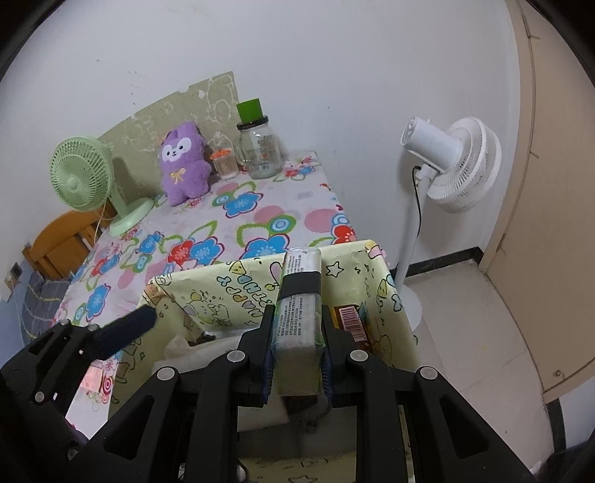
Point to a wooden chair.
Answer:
(63, 242)

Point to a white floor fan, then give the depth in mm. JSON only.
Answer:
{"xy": [446, 167], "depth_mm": 465}

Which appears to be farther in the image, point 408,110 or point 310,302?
point 408,110

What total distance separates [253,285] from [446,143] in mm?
562

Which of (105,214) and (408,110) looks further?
(105,214)

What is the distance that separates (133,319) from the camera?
0.371ft

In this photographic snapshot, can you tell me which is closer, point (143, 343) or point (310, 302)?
point (310, 302)

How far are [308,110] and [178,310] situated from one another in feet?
1.88

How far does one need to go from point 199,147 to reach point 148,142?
0.20 meters

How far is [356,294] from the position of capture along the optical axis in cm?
18.7

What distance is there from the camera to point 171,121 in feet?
1.62

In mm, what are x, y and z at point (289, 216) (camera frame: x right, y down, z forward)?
(-10, -63, 375)

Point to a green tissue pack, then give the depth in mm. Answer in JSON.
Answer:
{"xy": [299, 323], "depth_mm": 92}

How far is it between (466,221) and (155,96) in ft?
4.25

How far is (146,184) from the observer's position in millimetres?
607

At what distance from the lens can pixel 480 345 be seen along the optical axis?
2.363 feet

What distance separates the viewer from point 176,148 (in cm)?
47.7

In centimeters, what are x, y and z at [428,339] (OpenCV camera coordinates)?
(58.3, 36.8, 83.3)

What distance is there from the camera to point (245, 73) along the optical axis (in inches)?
17.33

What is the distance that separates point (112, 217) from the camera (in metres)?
0.61
